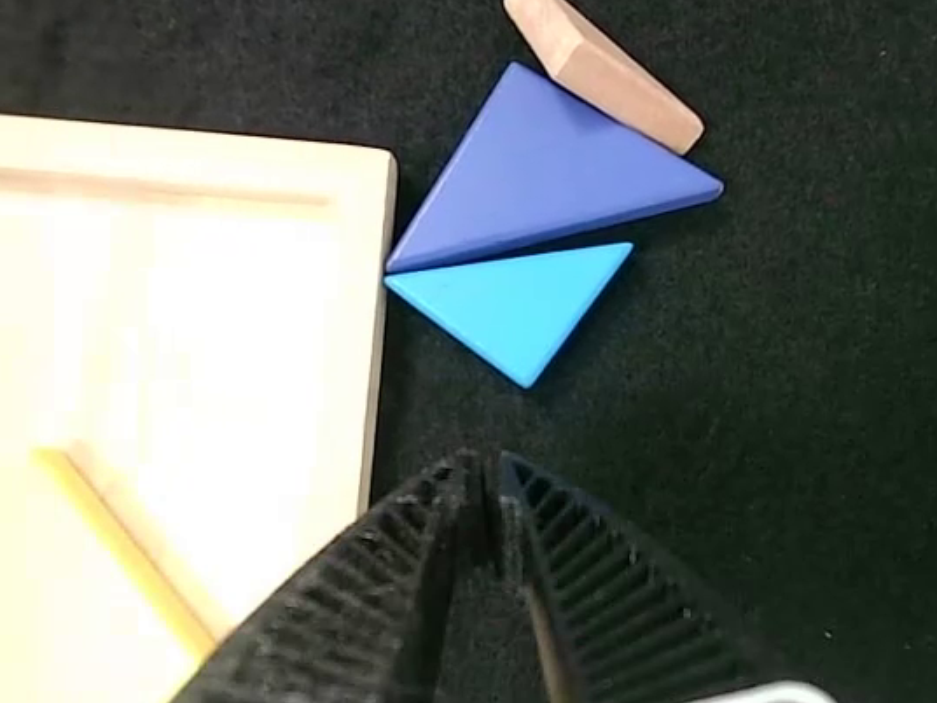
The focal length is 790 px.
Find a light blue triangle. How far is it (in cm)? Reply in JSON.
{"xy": [518, 305], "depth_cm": 15.5}
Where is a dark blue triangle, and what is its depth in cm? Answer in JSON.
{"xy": [542, 174], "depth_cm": 15.7}
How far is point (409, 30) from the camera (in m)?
0.167
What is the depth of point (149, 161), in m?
0.157
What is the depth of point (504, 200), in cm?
15.6
